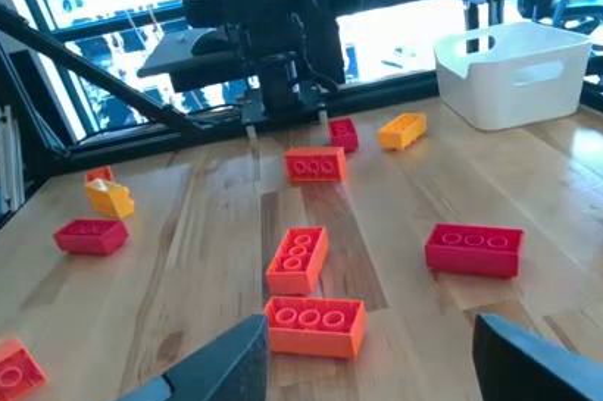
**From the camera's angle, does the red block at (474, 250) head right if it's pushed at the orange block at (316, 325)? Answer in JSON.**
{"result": "no"}

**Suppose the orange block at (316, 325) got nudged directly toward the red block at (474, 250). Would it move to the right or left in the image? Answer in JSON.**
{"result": "right"}

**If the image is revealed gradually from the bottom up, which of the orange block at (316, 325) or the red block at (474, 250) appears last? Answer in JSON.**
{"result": "the red block"}

